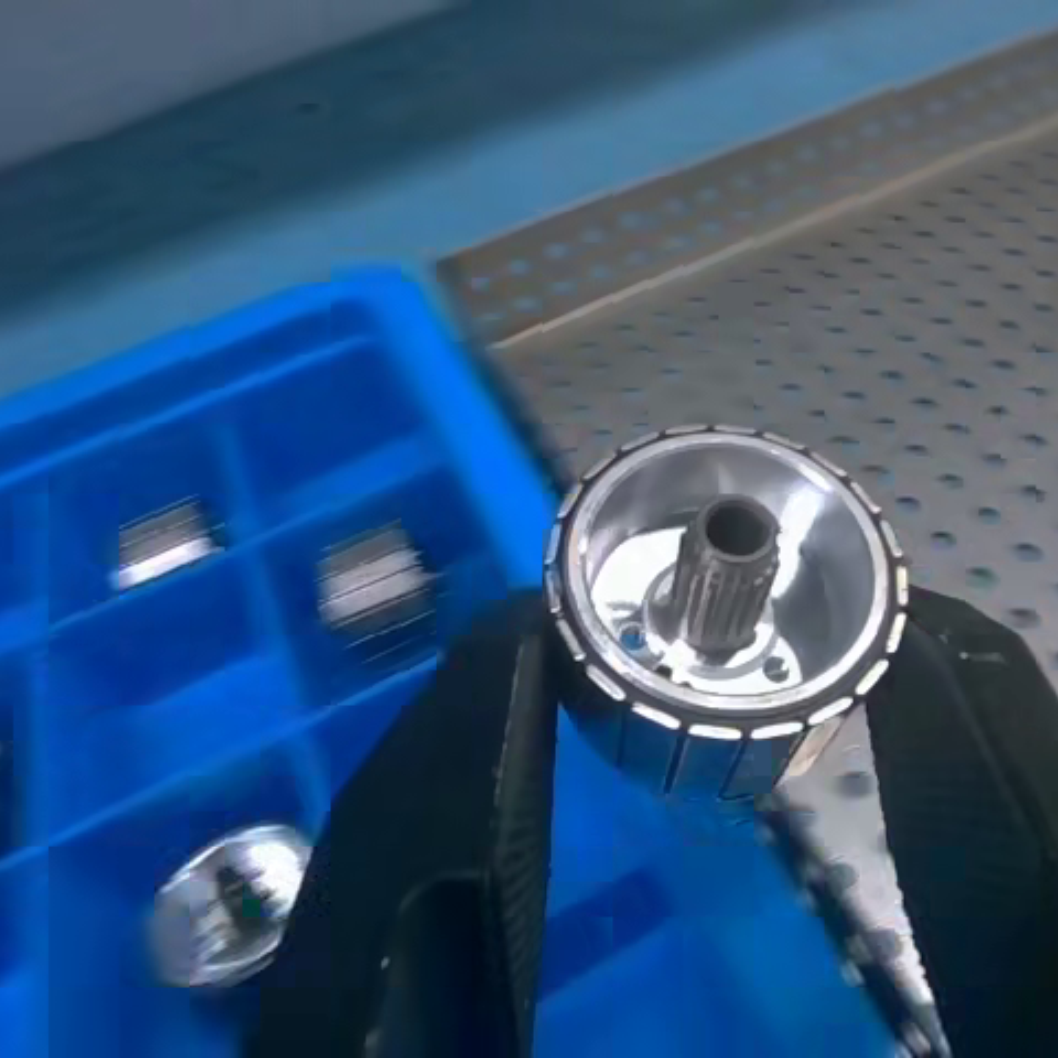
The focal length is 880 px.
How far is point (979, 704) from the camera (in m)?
0.07
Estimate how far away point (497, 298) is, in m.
0.31
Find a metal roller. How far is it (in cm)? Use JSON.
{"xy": [726, 613], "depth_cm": 9.0}
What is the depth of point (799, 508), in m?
0.10
